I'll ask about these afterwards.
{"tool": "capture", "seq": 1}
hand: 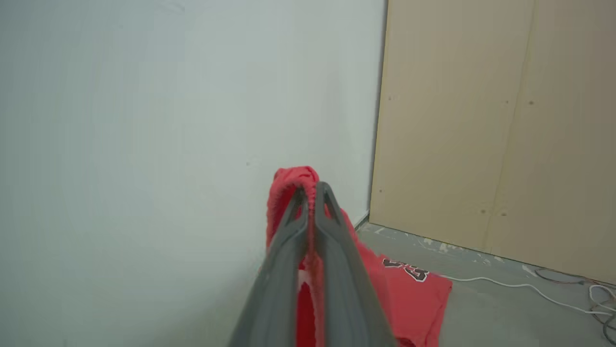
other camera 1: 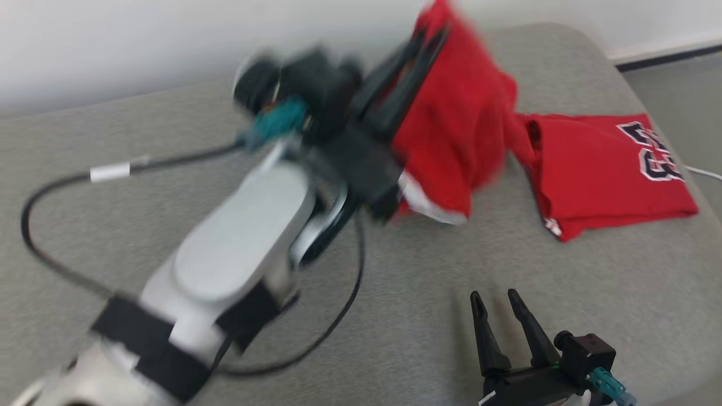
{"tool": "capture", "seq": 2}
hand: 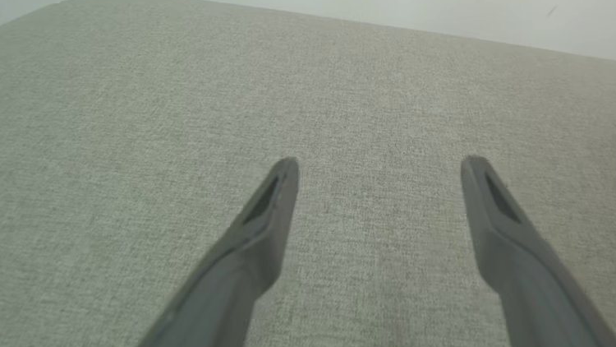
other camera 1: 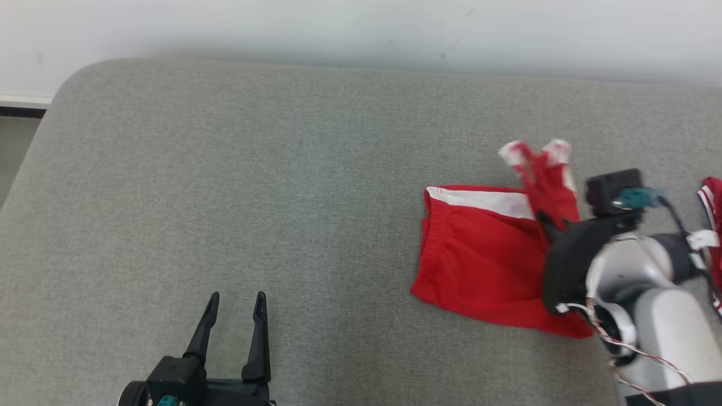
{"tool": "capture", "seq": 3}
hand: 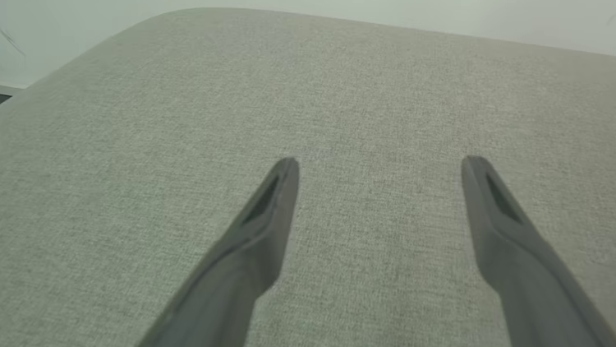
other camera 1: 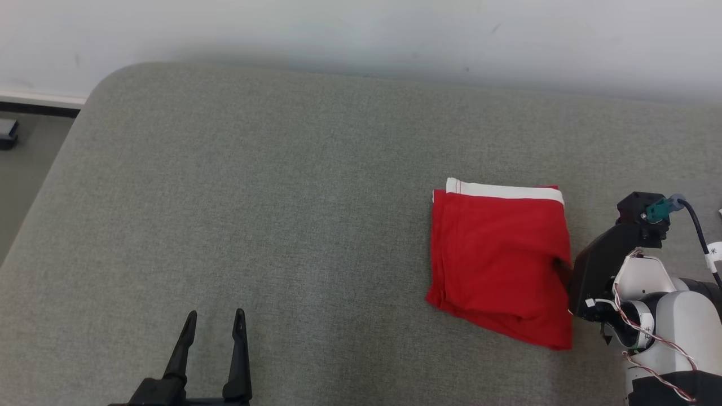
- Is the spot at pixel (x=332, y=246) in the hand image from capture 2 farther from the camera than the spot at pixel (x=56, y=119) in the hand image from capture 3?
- no
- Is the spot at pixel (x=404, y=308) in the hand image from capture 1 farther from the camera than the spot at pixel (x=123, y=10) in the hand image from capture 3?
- no
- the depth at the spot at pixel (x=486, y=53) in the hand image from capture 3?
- 36.5 cm
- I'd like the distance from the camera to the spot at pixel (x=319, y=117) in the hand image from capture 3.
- 28.1 cm
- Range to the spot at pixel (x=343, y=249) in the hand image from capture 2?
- 18.8 cm
